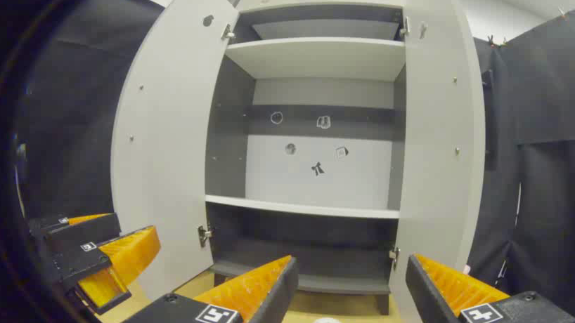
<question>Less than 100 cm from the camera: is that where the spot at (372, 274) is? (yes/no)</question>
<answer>Yes</answer>
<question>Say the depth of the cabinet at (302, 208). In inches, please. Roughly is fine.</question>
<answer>18 in</answer>
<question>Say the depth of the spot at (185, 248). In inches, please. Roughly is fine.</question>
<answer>18 in</answer>
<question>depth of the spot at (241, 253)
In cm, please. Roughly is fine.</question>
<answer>61 cm</answer>
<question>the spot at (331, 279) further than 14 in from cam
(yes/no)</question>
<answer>Yes</answer>
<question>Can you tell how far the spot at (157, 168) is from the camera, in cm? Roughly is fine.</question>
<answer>39 cm</answer>
